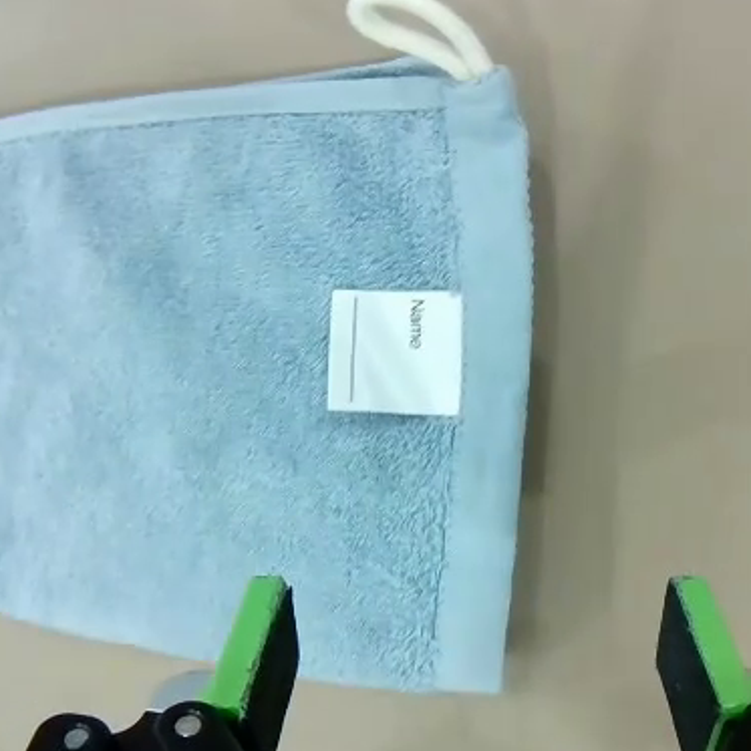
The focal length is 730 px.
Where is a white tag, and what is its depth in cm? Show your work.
Position in the image: (397, 349)
Endpoints: (329, 353), (462, 353)
Size in the image = 462 − 329 = 133 px
Physical size ≈ 3.5 cm
Distance = focal length × physical size ÷ size in the image = 730 × 3.5 ÷ 133 = 19.2 cm
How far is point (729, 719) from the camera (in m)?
0.093
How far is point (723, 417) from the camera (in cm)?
18.1
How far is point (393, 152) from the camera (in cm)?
17.6
